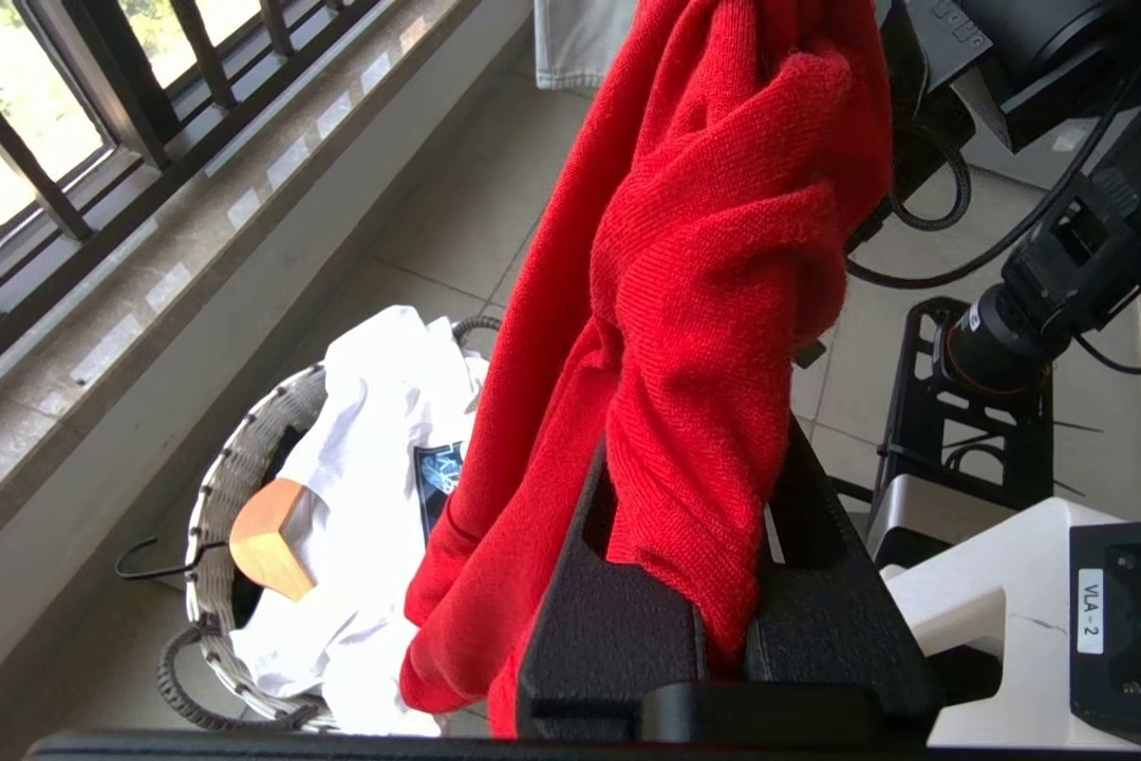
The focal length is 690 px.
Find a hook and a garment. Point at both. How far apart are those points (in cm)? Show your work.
Hook: at (135, 548), depth ~ 91.4 cm
Garment: at (374, 461), depth ~ 67.3 cm
Difference in the image plane ~ 44.1 cm
Depth difference = 91.4 - 67.3 = 24.1 cm
Total distance = sqrt(difference in the image plane**2 + depth difference**2) = sqrt(44.1**2 + 24.1**2) = 50.3 cm
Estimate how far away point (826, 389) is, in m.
1.21
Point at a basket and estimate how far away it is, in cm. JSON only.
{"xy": [290, 405], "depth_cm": 71.8}
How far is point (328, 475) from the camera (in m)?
0.67
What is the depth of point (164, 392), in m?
0.86
